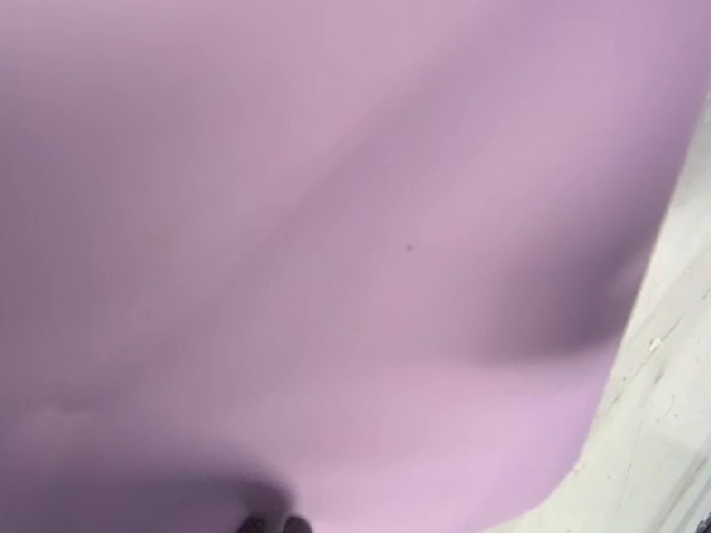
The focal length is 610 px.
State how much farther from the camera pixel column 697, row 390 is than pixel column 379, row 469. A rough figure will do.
126 mm.
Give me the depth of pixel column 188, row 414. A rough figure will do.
81 mm.
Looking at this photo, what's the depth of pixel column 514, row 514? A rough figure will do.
168 mm.
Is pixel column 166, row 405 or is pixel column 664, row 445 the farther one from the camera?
Pixel column 664, row 445.
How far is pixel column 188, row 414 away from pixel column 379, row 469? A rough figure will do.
46 mm.
